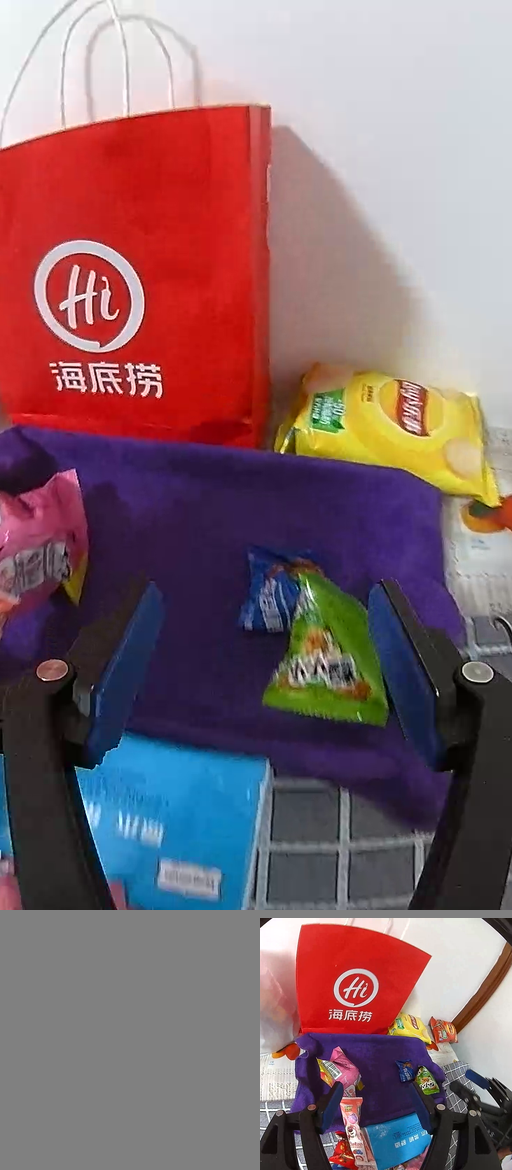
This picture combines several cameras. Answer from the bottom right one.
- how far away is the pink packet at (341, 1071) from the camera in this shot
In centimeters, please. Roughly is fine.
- 18 cm.
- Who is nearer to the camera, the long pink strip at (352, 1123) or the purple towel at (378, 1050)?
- The long pink strip.
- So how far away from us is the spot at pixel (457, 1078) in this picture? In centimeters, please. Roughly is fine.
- 40 cm.
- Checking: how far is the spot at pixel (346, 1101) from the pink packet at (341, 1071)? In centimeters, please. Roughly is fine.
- 5 cm.
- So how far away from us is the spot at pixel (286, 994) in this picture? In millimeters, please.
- 181 mm.
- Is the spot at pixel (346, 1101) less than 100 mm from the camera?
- No.
